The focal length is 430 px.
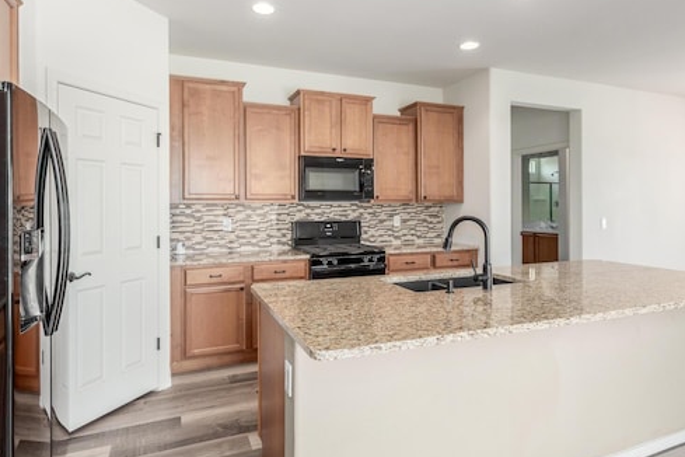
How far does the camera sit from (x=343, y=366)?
158cm

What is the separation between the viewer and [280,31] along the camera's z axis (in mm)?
3320

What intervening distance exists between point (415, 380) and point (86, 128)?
2.33 meters

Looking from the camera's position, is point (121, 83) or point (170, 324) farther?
point (170, 324)

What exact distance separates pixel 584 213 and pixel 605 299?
3.36 metres

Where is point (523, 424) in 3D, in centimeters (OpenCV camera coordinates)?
(79, 85, 190)

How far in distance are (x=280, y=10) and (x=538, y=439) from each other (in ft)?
9.76

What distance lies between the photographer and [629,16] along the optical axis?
2.98 meters

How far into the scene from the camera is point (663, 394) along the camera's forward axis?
7.45 ft

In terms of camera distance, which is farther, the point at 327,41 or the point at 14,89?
the point at 327,41

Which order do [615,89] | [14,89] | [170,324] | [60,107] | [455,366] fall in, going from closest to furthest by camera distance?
[14,89], [455,366], [60,107], [170,324], [615,89]

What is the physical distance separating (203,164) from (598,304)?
3054mm

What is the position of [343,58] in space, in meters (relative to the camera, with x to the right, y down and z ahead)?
(0.01, -1.58, 3.92)

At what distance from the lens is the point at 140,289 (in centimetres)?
297

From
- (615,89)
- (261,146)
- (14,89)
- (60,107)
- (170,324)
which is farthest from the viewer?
(615,89)

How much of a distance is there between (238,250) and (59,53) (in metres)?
2.16

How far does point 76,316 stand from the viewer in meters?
2.53

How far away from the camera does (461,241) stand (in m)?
4.64

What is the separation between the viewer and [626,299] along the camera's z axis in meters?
1.78

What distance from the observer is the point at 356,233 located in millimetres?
4496

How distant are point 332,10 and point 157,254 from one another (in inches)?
83.4

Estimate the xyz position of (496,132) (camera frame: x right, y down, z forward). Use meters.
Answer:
(1.53, -0.95, 4.18)

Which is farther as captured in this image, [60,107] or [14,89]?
[60,107]
